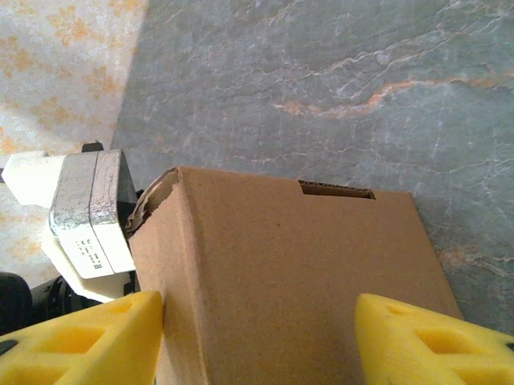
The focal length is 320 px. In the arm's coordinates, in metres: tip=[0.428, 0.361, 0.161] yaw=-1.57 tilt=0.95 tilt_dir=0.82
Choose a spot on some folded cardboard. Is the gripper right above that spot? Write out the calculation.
Folded cardboard: pixel (289, 265)
Spot straight below the gripper: (261, 307)
Gap right in the picture ≈ 0.001 m
Gap up in the picture ≈ 0.012 m
Picture right, in the arm's axes = (cos(yaw), sin(yaw)) = (cos(-1.57), sin(-1.57)) = (0.001, -1.000)
Picture up, in the arm's axes = (-sin(yaw), cos(yaw)) = (1.000, 0.001)
Move = gap right × picture right + gap up × picture up = 0.001 × (0.001, -1.000) + 0.012 × (1.000, 0.001) = (0.012, -0.001) m
Goal = tip + move = (0.428, 0.361) + (0.012, -0.001) = (0.440, 0.360) m
Distance to move = √(0.012² + (-0.001)²) = 0.012 m
Lined up (within 0.02 m)? 0.012 < 0.02, so yes
